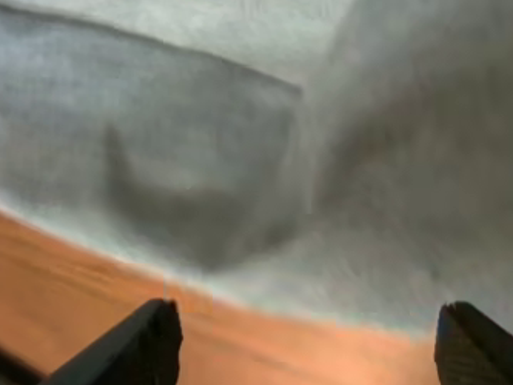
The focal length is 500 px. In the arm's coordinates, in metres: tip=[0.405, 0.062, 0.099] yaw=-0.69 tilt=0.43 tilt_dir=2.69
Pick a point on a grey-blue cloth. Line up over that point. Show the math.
Grey-blue cloth: pixel (247, 23)
Going straight down, the gripper lands at: (429, 106)
Gap right in the image ≈ -0.076 m
Gap up in the image ≈ 0.019 m
Image right, in the arm's axes = (cos(yaw), sin(yaw)) = (cos(-0.69), sin(-0.69)) = (0.771, -0.637)
Image up, in the arm's axes = (-sin(yaw), cos(yaw)) = (0.637, 0.771)
Move = gap right × image right + gap up × image up = -0.076 × (0.771, -0.637) + 0.019 × (0.637, 0.771) = (-0.046, 0.063) m
Goal = tip + move = (0.405, 0.062) + (-0.046, 0.063) = (0.359, 0.125) m
Distance to move = √((-0.046)² + 0.063²) = 0.078 m
Already lined up (within 0.02 m)? 0.078 ≥ 0.02, so no
